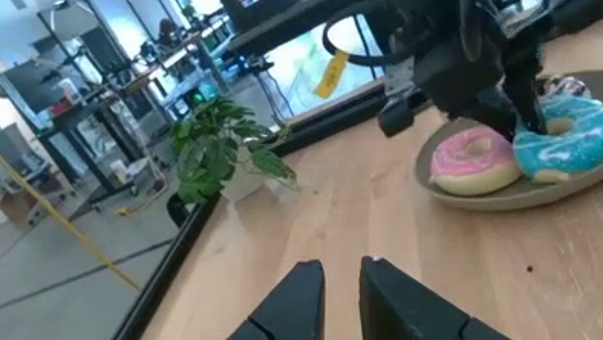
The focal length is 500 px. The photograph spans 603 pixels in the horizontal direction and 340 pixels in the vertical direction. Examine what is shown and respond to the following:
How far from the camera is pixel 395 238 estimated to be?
43.3cm

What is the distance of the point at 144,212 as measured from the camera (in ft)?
11.776

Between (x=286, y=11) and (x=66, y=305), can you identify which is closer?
(x=286, y=11)

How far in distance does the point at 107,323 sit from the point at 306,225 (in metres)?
2.188

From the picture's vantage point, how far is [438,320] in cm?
7.4

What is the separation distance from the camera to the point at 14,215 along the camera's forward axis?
4.822 metres

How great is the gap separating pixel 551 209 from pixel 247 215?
37.4 cm

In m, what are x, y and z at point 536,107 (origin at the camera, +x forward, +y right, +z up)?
(0.376, 0.176, 0.046)

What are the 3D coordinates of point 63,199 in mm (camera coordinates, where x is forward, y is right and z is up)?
(4150, -2027, -255)

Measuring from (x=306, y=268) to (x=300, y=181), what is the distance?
548 mm

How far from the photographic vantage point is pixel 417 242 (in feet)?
1.357

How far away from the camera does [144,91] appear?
13.269 ft

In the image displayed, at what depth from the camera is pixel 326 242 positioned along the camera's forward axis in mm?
486

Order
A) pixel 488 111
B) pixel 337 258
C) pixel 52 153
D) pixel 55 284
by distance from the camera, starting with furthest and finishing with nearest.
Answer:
pixel 52 153 > pixel 55 284 > pixel 337 258 > pixel 488 111

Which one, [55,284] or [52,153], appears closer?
[55,284]

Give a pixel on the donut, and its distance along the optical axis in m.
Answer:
(570, 135), 0.369 m

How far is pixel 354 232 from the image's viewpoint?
0.477m

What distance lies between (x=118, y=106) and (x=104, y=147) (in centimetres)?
35.3
